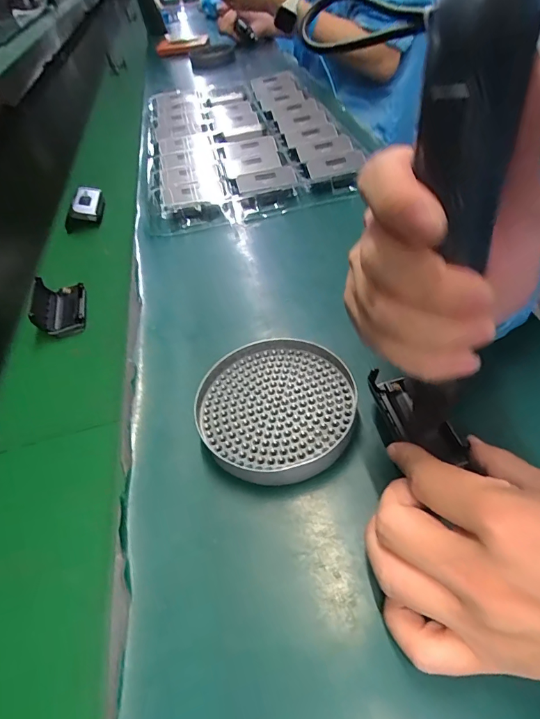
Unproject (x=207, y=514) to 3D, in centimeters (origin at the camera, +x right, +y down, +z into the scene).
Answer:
(-4.0, 9.8, 26.2)

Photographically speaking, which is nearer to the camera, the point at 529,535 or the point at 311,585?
the point at 529,535

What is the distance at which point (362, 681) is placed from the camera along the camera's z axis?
0.655ft

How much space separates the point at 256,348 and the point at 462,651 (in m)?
0.229

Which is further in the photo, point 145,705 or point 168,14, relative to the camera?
point 168,14

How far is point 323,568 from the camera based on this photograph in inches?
9.24

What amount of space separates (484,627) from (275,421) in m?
0.164

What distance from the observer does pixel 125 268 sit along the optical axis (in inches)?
24.06

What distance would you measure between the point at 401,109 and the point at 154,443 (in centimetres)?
91.1

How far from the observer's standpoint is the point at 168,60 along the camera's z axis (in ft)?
3.575

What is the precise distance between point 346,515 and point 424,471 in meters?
0.068

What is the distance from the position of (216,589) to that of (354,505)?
0.094m

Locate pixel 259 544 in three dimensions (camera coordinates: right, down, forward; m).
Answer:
(-0.006, 0.111, 0.246)

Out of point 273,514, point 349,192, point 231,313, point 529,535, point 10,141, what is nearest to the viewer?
point 529,535

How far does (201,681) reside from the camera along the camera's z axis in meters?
0.207

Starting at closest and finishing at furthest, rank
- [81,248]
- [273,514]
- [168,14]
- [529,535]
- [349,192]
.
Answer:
[529,535]
[273,514]
[349,192]
[81,248]
[168,14]

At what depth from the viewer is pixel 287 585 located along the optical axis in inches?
9.13

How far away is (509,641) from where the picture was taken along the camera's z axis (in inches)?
6.49

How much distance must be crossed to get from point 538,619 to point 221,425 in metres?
0.203

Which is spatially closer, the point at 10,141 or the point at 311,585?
the point at 311,585

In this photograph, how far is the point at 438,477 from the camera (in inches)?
7.68

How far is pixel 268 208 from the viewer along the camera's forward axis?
502mm

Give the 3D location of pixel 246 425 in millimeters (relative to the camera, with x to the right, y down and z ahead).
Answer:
(-16, 47, 293)
